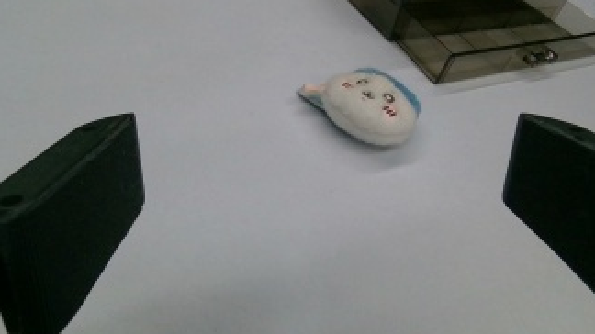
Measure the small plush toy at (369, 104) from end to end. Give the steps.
Real size ≈ 6.2 cm
Edges: (330, 78), (410, 131)
Size in the image = √((410 − 330)² + (131 − 78)²) = 96 px
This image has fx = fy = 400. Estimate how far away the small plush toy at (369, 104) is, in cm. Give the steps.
Distance = focal length × real size / size in the image = 400 × 6.2 / 96 = 25.8 cm
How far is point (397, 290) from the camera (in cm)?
19.6
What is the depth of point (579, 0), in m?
0.544
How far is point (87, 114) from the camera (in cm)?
24.9
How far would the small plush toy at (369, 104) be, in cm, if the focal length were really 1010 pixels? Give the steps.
Distance = focal length × real size / size in the image = 1010 × 6.2 / 96 = 65.2 cm
